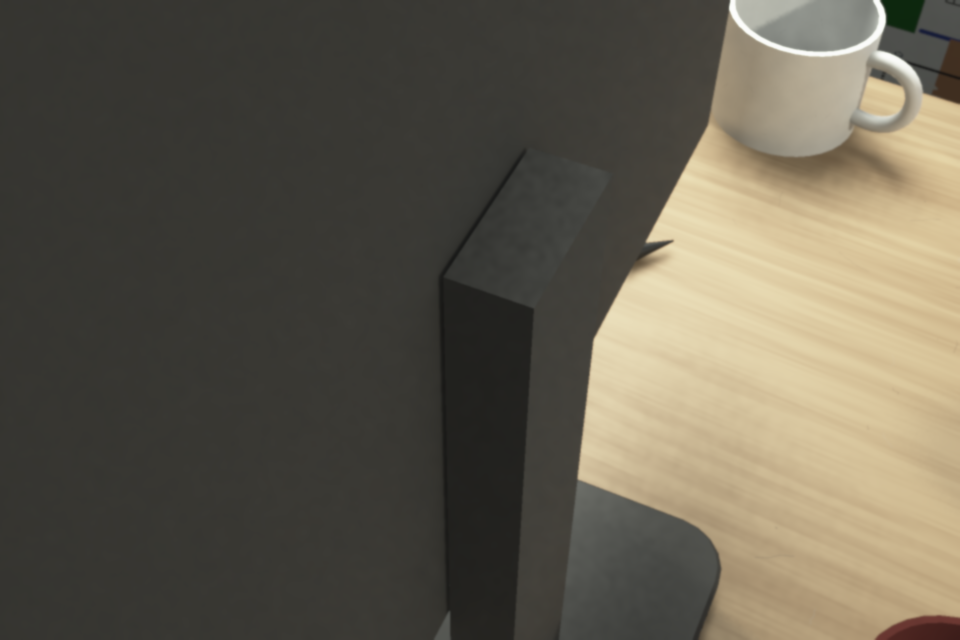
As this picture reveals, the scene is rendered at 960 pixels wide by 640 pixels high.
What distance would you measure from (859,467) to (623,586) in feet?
0.468

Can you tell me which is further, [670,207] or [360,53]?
[670,207]

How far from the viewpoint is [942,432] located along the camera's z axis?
0.636 metres

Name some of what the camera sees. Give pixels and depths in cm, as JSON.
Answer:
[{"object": "mug", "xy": [802, 85], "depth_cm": 73.4}]

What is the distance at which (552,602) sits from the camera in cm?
49.7

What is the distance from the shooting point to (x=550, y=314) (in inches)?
13.04

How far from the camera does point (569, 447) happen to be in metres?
0.420

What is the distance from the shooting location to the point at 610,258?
20.33 inches

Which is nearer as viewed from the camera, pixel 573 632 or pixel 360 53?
pixel 360 53

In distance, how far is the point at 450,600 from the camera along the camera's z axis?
1.453ft

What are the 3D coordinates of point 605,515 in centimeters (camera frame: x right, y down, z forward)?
(5.9, 9.1, 59.0)

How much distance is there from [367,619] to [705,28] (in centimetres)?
30.7

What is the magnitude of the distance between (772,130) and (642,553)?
306 millimetres

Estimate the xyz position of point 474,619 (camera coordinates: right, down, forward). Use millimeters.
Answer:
(-2, 106, 445)

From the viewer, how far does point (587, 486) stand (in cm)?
60.1

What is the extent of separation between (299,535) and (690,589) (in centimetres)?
31.5

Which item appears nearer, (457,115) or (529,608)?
(457,115)

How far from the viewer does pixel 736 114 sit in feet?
2.534
